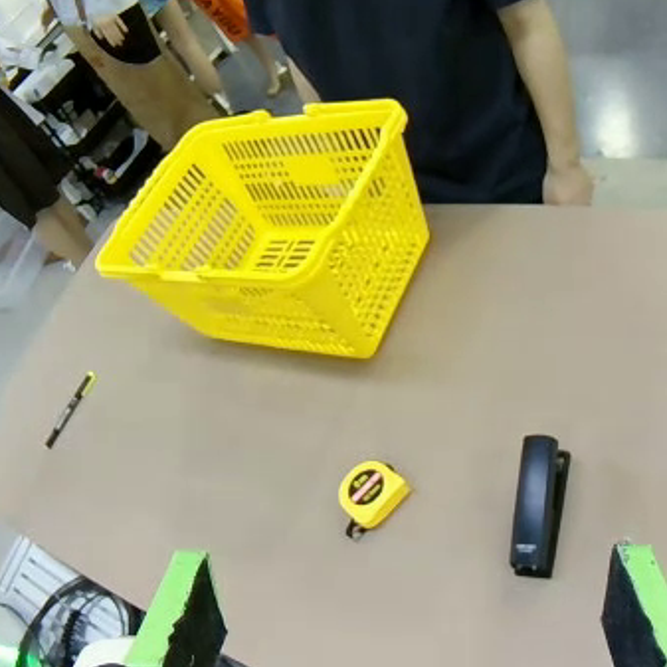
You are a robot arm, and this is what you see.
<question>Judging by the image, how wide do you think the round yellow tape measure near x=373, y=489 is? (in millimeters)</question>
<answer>60 millimeters</answer>
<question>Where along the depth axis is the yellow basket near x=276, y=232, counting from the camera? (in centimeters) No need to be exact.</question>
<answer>100 centimeters</answer>
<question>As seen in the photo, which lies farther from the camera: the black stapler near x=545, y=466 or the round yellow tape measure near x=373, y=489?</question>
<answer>The round yellow tape measure</answer>
